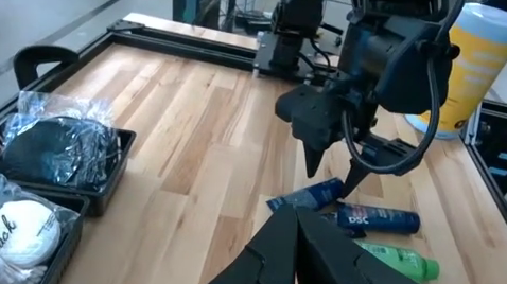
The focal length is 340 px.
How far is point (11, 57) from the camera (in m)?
2.37
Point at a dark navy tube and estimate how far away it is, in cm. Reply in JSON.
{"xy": [359, 217], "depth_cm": 43.6}
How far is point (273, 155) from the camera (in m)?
0.54
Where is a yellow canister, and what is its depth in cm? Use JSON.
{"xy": [488, 31], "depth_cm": 53.3}
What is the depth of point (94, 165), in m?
0.41
